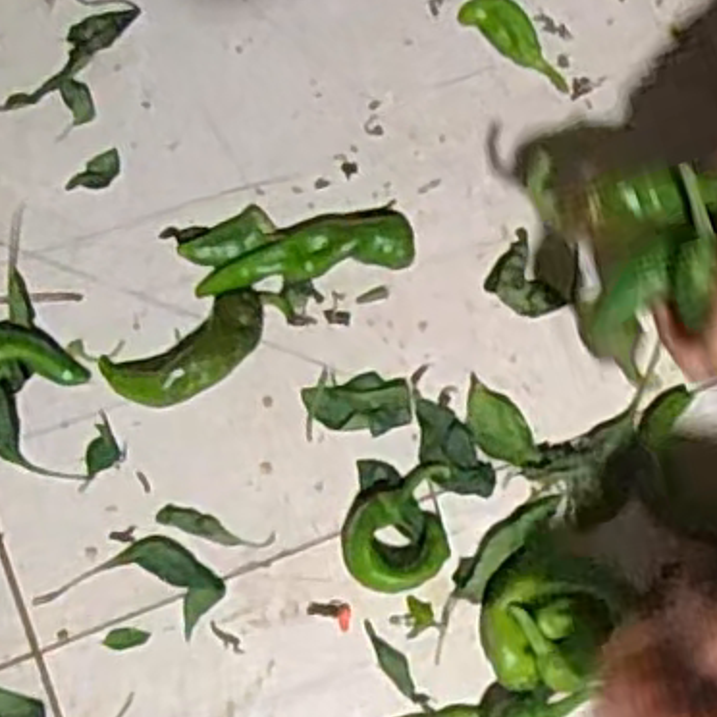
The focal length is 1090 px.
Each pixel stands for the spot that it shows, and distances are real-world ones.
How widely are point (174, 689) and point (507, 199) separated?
242 mm

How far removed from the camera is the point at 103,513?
0.42m

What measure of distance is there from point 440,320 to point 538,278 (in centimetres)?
4.6

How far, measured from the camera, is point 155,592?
1.364 feet

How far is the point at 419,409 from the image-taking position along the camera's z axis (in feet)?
1.44

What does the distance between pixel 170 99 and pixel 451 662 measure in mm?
263

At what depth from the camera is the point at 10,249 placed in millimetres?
451

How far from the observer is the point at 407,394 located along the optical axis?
44.1 centimetres

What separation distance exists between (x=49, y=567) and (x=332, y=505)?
0.11 m

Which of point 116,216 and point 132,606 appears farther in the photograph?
point 116,216

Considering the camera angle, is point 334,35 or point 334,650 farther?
point 334,35

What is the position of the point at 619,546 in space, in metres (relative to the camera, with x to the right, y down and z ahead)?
(0.102, 0.074, 0.432)

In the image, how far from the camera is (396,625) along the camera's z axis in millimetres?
420

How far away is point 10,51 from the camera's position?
18.78 inches

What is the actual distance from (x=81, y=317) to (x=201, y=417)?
6.5 cm

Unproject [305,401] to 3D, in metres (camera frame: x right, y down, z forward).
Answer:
(-0.021, 0.018, 0.440)

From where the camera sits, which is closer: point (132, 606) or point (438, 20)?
point (132, 606)

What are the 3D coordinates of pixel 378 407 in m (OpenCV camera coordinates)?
(0.008, 0.020, 0.438)

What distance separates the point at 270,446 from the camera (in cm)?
43.6

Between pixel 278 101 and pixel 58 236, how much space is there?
0.11 meters

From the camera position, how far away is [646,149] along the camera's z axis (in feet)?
1.57
